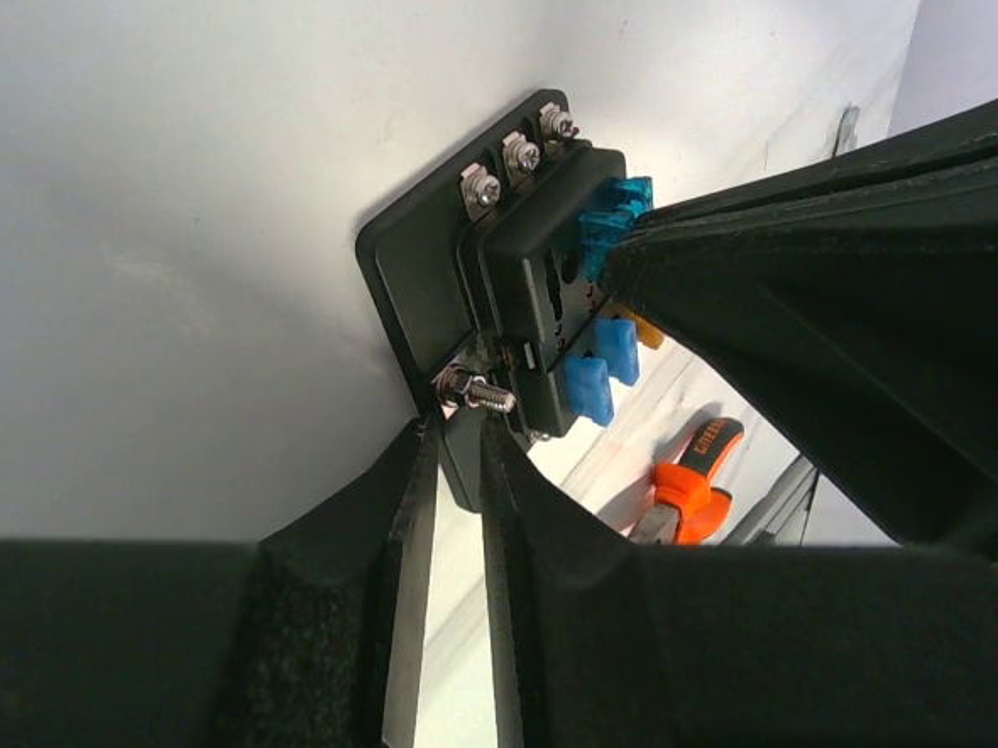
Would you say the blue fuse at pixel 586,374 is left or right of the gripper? right
